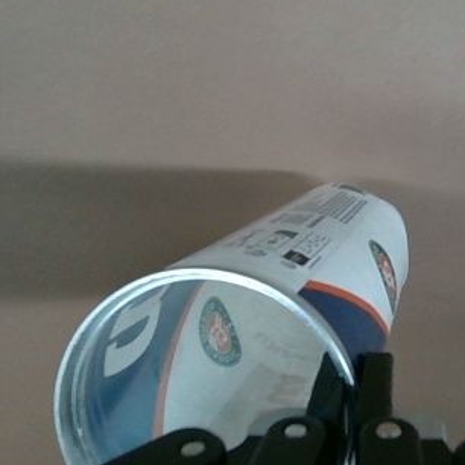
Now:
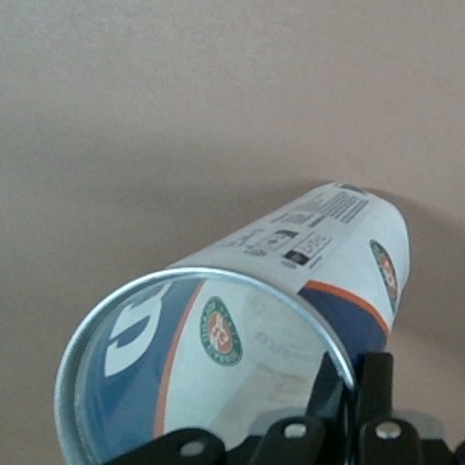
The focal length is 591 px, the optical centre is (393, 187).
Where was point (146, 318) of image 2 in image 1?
moved
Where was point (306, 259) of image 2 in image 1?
moved
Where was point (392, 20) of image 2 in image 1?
[249, 163]
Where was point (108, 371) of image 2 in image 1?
moved
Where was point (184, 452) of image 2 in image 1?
on the gripper
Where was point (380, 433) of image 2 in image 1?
on the gripper
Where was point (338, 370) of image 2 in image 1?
on the gripper
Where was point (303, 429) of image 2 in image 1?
on the gripper
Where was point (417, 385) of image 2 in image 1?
out of view
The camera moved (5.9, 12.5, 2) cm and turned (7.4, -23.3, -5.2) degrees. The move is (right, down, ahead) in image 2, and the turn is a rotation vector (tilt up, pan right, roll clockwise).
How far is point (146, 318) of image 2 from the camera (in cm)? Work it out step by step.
In image 1: it moved, so can't triangulate
Depth by eye: about 19.0 cm
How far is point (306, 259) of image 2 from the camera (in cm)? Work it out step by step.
In image 1: it moved, so can't triangulate
Depth by eye: about 18.0 cm
